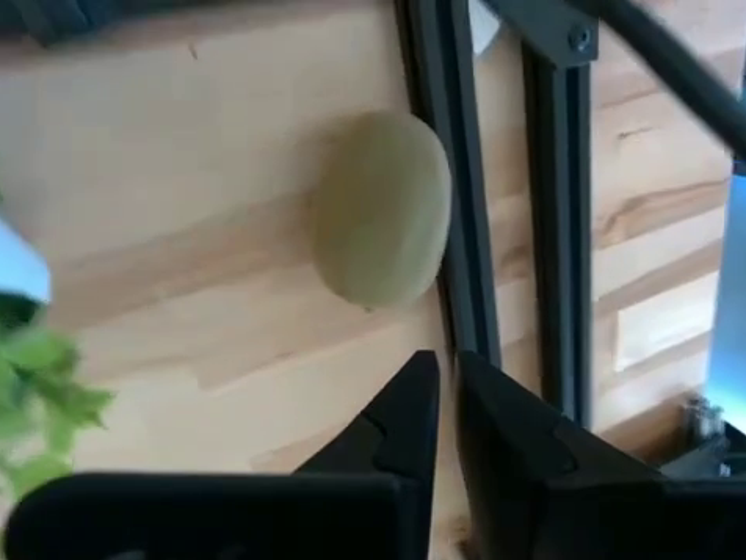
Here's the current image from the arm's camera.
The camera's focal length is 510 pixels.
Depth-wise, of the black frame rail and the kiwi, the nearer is the kiwi.
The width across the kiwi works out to 56 mm.
